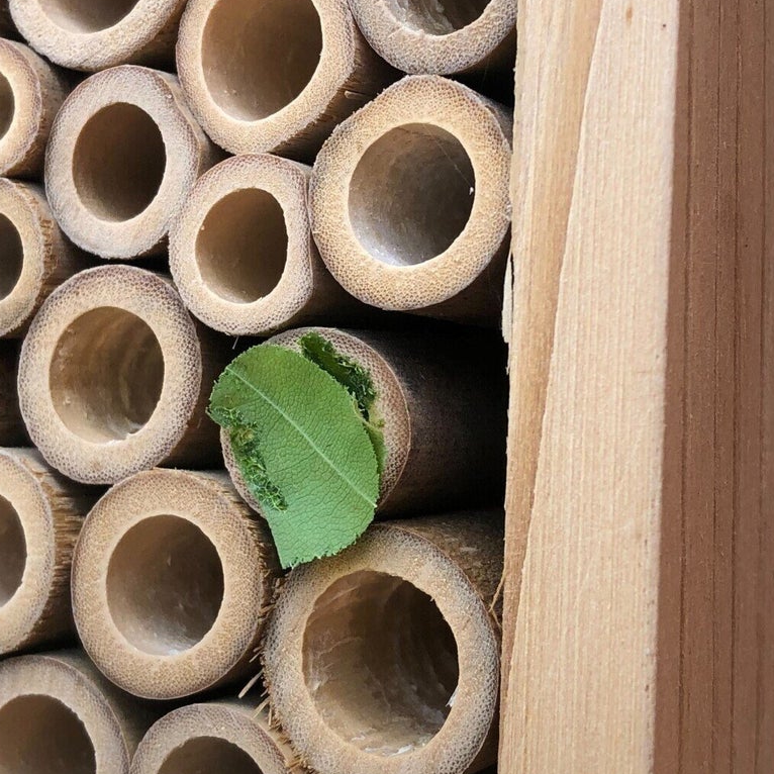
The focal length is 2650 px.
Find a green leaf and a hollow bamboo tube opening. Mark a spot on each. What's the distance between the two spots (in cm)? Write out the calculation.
Green leaf: at (297, 451), depth ~ 16.6 cm
Hollow bamboo tube opening: at (391, 657), depth ~ 17.8 cm
Difference in the image plane ~ 1.6 cm
Depth difference = 17.8 - 16.6 = 1.2 cm
Straight-line distance = sqrt(difference in the image plane**2 + depth difference**2) = sqrt(1.6**2 + 1.2**2) = 2.0 cm
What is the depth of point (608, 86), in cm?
15.4
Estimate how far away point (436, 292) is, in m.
0.163
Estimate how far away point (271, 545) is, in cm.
16.8
